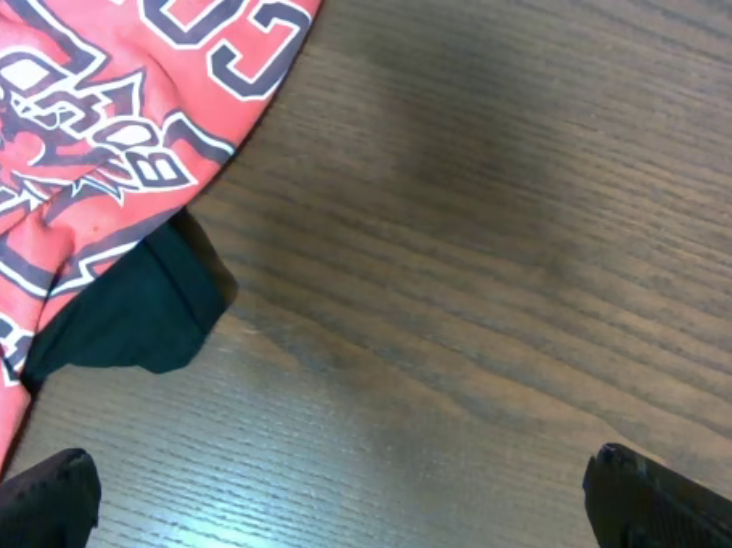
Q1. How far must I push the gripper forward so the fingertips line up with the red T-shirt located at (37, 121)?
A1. 13.9 cm

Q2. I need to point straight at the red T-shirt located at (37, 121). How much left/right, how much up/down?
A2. left: 11.8 cm, up: 4.3 cm

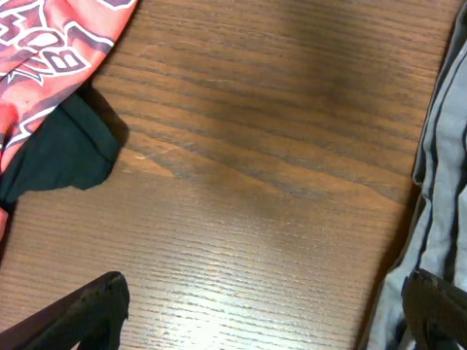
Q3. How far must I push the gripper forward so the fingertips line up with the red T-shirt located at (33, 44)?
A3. 14.0 cm

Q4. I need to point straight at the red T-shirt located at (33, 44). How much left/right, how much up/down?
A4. left: 14.4 cm, up: 6.0 cm

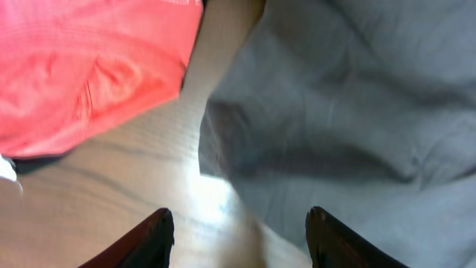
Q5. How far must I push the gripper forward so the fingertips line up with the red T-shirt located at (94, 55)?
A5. 12.4 cm

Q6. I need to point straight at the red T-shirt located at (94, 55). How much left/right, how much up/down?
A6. left: 11.3 cm, up: 4.5 cm

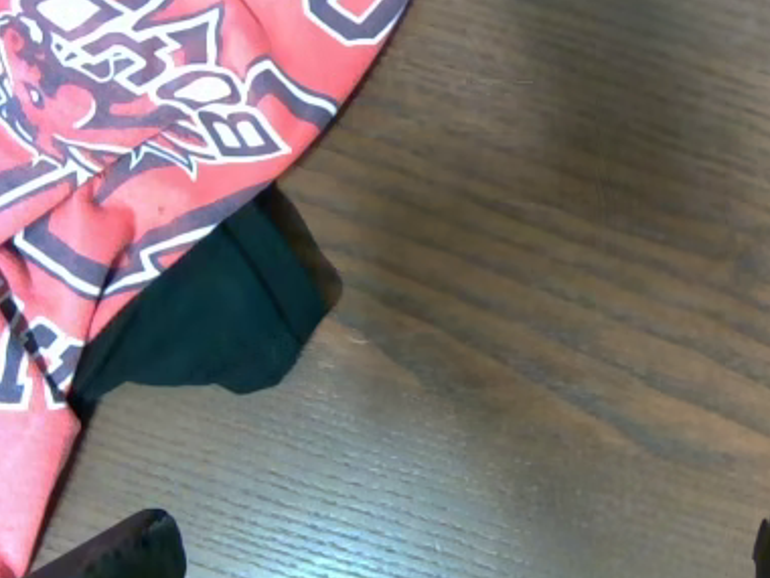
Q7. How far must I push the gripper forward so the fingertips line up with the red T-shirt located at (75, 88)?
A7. 13.6 cm

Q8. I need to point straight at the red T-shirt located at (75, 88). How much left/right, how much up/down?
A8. left: 11.9 cm, up: 4.5 cm

